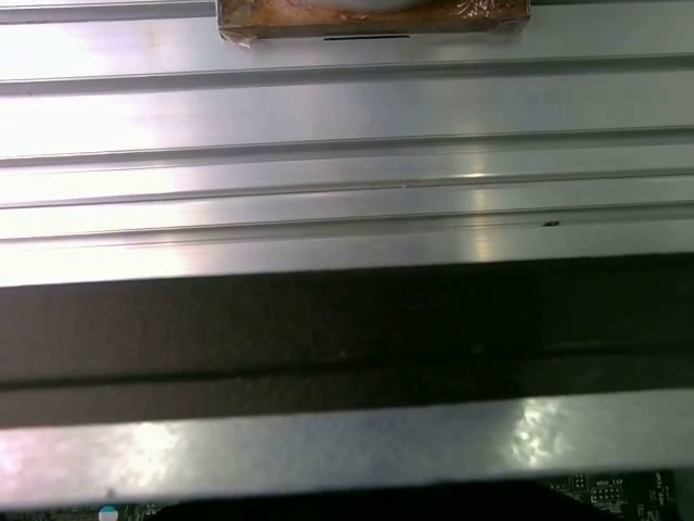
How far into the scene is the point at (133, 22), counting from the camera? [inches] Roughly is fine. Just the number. 9
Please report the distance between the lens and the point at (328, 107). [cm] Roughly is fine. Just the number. 22
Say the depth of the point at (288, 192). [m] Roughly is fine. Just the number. 0.22
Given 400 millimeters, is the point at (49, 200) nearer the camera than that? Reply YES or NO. YES
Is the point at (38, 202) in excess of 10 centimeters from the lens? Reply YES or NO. YES
